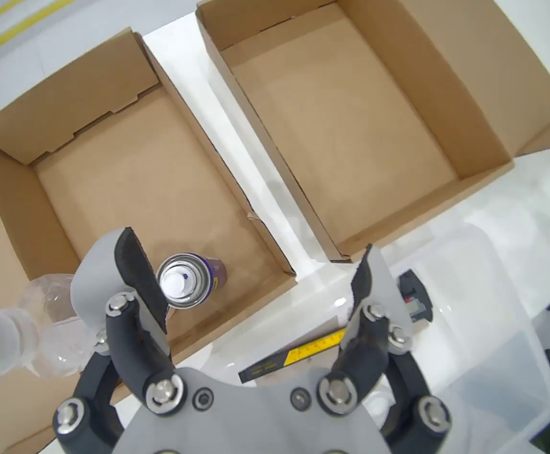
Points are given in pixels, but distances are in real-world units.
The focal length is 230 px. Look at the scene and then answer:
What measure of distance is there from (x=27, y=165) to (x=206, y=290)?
30.3 cm

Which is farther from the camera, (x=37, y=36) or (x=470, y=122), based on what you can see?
(x=37, y=36)

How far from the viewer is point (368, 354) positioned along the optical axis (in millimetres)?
73

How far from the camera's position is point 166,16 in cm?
120.7

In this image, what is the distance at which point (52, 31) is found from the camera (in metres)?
1.16

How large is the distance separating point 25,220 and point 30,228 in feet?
0.04

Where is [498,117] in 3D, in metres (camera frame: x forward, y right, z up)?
(0.247, 0.242, 0.118)

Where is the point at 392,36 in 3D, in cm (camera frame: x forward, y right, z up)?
(28.8, 14.6, 23.7)

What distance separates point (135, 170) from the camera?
0.896 ft

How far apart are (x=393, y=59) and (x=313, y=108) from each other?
122 millimetres

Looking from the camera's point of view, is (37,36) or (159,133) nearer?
(159,133)

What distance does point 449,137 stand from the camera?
289 mm

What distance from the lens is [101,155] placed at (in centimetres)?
27.2

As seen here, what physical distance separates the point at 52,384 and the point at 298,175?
0.34 meters

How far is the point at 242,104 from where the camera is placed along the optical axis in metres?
0.27

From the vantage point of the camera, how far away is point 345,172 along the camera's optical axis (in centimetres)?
29.4

